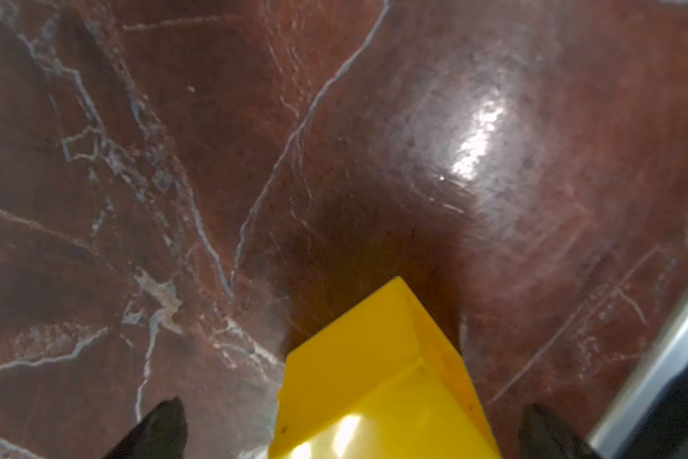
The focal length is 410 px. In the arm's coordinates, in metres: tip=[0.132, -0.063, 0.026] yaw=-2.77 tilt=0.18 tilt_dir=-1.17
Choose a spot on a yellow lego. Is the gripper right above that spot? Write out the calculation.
Yellow lego: pixel (383, 443)
Spot straight below the gripper: (342, 421)
Offset right in the picture ≈ 0.009 m
Offset up in the picture ≈ 0.004 m
Picture right, in the arm's axes = (cos(yaw), sin(yaw)) = (cos(-2.77), sin(-2.77)) = (-0.932, -0.363)
Picture up, in the arm's axes = (-sin(yaw), cos(yaw)) = (0.363, -0.932)
Move = offset right * picture right + offset up * picture up = 0.009 * (-0.932, -0.363) + 0.004 * (0.363, -0.932) = (-0.007, -0.007) m
New position = tip + move = (0.132, -0.063) + (-0.007, -0.007) = (0.125, -0.070) m
Length of the move = sqrt((-0.007)^2 + (-0.007)^2) = 0.010 m
Lined up (within 0.02 m)? 0.010 < 0.02, so yes
